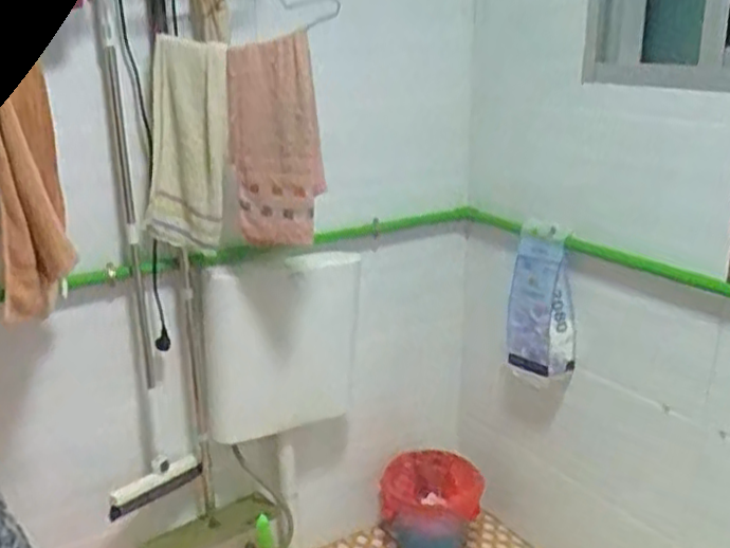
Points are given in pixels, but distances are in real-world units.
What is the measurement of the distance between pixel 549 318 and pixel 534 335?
0.173 ft

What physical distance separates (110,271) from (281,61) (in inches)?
21.98

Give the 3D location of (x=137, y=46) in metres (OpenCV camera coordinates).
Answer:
(-0.426, -0.426, 1.409)

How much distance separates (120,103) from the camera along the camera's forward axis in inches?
56.62

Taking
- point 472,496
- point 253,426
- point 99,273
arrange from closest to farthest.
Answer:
1. point 99,273
2. point 253,426
3. point 472,496

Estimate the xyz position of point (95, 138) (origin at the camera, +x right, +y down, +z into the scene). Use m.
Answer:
(-0.523, -0.264, 1.464)

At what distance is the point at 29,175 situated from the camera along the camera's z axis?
1123mm

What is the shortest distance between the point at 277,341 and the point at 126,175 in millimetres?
478

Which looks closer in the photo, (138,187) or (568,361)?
(138,187)

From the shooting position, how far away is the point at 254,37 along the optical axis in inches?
53.21

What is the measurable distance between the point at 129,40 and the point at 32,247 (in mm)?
477

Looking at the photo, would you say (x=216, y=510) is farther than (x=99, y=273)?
Yes

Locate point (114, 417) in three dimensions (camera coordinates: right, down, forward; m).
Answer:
(-0.530, 0.303, 1.597)

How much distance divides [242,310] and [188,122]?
0.420 metres

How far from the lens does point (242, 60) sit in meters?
1.377

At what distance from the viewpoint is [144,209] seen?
1.507 m

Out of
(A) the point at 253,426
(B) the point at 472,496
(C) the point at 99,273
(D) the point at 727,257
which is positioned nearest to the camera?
(D) the point at 727,257

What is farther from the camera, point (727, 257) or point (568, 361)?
point (568, 361)

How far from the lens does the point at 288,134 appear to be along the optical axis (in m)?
1.390

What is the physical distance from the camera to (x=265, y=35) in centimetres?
134.0

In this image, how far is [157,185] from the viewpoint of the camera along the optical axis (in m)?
1.495

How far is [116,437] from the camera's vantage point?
5.258 ft

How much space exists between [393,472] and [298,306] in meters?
0.639
